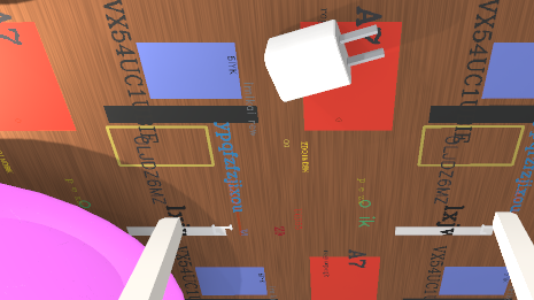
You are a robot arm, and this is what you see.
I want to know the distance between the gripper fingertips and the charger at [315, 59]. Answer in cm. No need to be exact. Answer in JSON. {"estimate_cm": 8}
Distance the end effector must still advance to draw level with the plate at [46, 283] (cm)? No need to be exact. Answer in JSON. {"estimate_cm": 10}
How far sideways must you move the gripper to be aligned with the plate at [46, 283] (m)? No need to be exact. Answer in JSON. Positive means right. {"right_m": -0.21}
